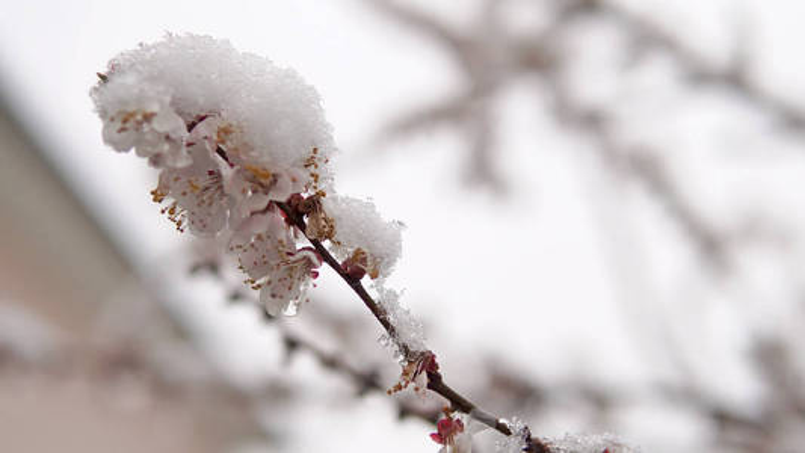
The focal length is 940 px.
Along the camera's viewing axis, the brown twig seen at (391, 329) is 28.2 cm out.
